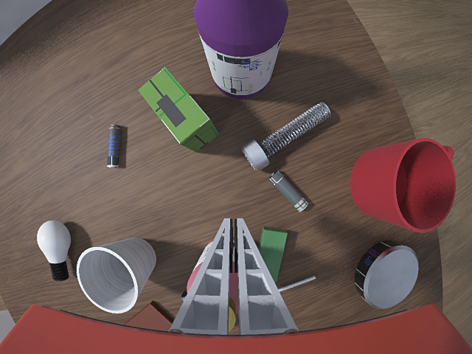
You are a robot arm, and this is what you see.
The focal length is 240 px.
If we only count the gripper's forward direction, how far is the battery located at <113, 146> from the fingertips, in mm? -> about 112 millimeters
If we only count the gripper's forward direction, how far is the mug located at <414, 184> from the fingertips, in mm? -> about 80 millimeters
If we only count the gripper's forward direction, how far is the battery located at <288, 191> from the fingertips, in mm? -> about 91 millimeters
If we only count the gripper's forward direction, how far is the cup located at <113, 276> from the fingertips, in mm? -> about 54 millimeters
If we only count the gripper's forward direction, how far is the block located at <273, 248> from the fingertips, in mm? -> about 72 millimeters
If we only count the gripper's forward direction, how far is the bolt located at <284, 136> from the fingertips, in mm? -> about 97 millimeters
